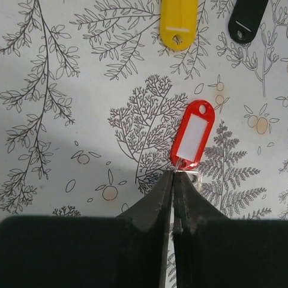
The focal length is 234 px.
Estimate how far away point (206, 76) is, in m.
0.158
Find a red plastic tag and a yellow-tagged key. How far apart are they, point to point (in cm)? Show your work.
Red plastic tag: at (191, 135), depth ≈ 15.6 cm
Yellow-tagged key: at (178, 21), depth ≈ 14.0 cm
Gap in the image plane ≈ 6.9 cm
Depth gap = 15.6 − 14.0 = 1.6 cm
Straight-line distance = √(gap in the image plane² + depth gap²) = √(6.9² + 1.6²) = 7.1 cm
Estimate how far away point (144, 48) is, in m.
0.140
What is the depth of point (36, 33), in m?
0.117
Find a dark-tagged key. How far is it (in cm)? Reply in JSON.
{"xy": [247, 18], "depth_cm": 16.1}
